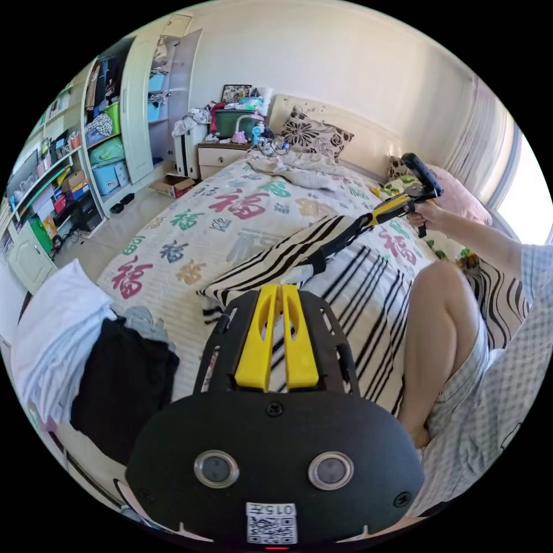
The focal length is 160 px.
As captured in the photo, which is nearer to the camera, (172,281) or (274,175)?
(172,281)

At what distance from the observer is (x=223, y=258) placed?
0.354 metres

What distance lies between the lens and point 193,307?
0.914ft

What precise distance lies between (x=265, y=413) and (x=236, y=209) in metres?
0.542

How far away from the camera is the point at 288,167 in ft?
2.356

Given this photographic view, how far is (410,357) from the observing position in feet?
0.853

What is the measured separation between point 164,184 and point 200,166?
38.2 centimetres

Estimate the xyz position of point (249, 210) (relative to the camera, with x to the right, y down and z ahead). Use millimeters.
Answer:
(-95, -231, 490)

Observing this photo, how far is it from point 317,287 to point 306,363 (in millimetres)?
294

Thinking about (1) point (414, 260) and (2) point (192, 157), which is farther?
(2) point (192, 157)

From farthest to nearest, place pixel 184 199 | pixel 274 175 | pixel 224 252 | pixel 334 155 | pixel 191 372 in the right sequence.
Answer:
1. pixel 334 155
2. pixel 274 175
3. pixel 184 199
4. pixel 224 252
5. pixel 191 372

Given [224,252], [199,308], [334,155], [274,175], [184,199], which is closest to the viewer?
[199,308]

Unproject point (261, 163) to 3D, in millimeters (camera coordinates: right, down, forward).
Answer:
(-98, -672, 775)

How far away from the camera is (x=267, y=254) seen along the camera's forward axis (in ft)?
1.231

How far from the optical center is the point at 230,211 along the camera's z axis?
47.3cm

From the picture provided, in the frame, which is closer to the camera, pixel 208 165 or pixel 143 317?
pixel 143 317

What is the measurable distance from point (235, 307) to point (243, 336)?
0.94 inches

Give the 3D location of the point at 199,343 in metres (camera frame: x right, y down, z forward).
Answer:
(-0.137, 0.105, 0.245)

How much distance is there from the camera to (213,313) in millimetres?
278

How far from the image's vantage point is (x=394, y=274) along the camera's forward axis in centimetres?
41.7

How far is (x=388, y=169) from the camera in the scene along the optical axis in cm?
117.1

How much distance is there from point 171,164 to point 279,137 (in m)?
1.550

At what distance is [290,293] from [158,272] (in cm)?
34.3
